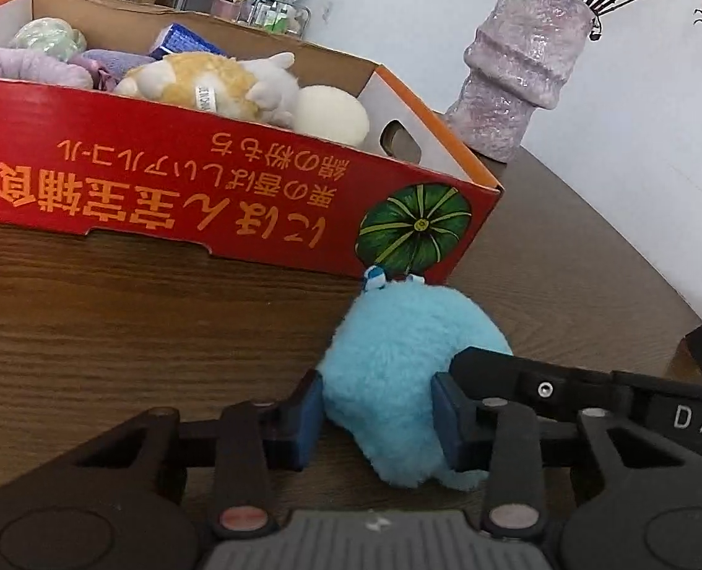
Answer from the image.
### Can you tell if the surface at column 389, row 374 is closer to the camera than the surface at column 350, row 176?
yes

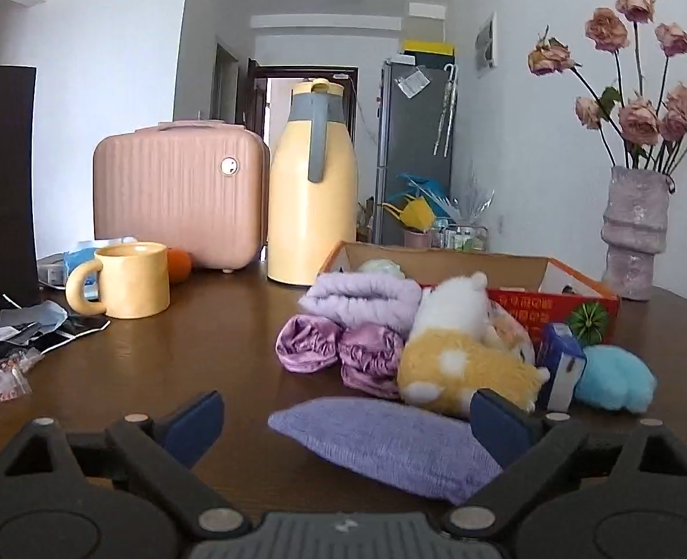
### Can you tell if the surface at column 116, row 85 is closer to the camera than the surface at column 190, row 116?
yes

